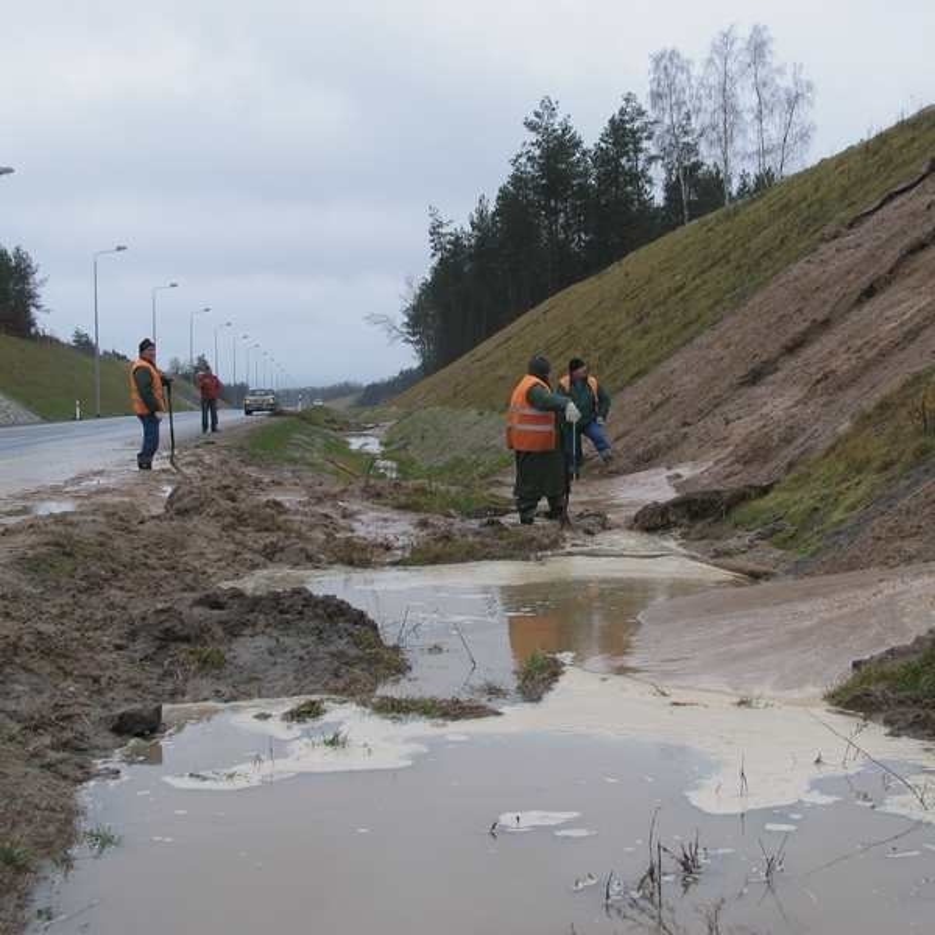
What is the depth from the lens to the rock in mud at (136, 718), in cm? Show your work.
Opposite edges: (111, 721), (163, 721)
Physical size across the line of sight ≈ 24.2 cm
Size in pixels = 163 - 111 = 52 px
Focal length ≈ 1220 px
Depth = focal length × physical size / size in pixels = 1220 × 24.2 / 52 = 567.8 cm
